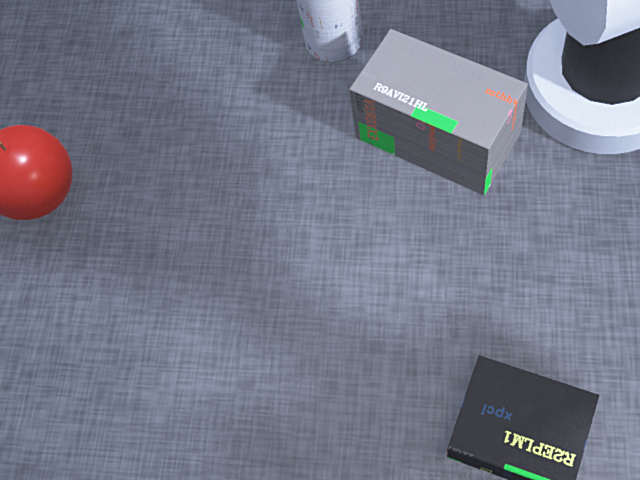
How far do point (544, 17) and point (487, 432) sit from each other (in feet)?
1.291

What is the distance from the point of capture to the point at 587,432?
62.5 cm

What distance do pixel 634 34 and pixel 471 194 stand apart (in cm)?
17.8

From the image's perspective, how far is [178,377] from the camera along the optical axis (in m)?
0.707

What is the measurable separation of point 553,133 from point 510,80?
0.076 m

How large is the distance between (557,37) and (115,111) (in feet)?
1.297

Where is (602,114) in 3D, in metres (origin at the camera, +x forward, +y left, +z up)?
(0.728, -0.227, 0.101)

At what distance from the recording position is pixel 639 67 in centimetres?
69.0

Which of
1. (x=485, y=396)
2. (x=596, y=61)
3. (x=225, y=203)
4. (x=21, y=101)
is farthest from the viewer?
(x=21, y=101)

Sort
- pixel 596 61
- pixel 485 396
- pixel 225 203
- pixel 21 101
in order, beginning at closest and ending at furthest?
pixel 485 396 < pixel 596 61 < pixel 225 203 < pixel 21 101

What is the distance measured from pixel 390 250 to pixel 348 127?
0.410ft

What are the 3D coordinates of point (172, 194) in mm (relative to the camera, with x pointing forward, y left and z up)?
(782, 127, 39)

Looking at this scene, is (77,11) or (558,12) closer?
(558,12)

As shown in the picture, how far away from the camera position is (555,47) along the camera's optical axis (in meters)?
0.762

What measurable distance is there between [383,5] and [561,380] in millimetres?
386

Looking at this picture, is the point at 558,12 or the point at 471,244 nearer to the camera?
the point at 558,12

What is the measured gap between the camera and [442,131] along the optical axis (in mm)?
697

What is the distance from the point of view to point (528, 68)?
29.88 inches

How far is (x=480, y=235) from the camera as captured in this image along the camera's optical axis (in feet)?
2.400

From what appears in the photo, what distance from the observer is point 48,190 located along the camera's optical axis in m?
0.741

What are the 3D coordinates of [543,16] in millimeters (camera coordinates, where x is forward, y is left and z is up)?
(821, -202, 202)

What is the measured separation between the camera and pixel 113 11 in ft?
2.891
